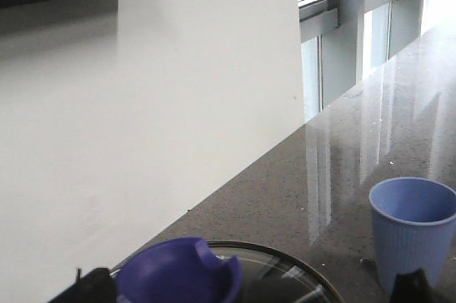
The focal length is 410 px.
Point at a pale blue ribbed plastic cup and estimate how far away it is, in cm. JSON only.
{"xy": [416, 211], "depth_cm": 42.9}
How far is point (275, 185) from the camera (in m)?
0.627
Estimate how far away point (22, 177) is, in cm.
38.0
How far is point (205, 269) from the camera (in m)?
0.209
